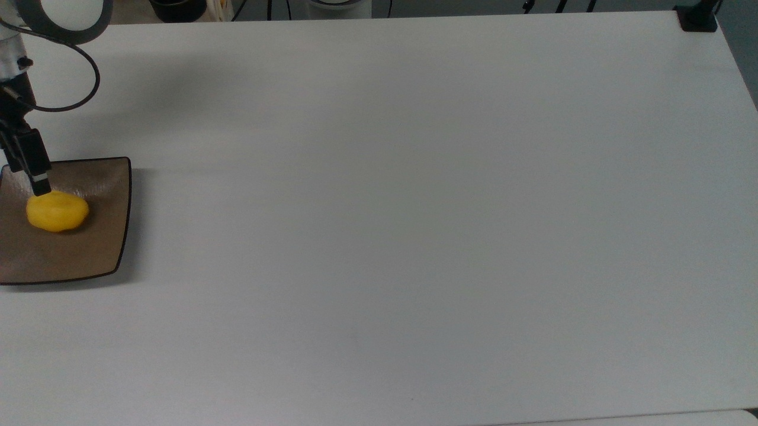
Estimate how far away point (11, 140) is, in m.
0.718
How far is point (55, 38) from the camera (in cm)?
62.5
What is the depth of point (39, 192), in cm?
74.8
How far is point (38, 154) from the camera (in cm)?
71.0
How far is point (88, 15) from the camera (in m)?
0.619
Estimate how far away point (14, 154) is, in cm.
71.9
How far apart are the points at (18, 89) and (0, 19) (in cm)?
8.9
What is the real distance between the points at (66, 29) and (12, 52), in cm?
11.1
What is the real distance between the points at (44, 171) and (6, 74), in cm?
13.1
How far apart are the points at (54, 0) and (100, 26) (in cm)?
5.9
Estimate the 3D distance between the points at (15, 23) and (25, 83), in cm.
7.7
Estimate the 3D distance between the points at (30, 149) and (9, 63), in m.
0.112
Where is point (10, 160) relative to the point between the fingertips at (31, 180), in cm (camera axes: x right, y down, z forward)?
-3.6, -3.1, 0.7
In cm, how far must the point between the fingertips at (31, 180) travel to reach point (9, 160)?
4.9
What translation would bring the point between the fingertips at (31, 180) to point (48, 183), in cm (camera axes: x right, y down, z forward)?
4.3, 0.5, -2.9
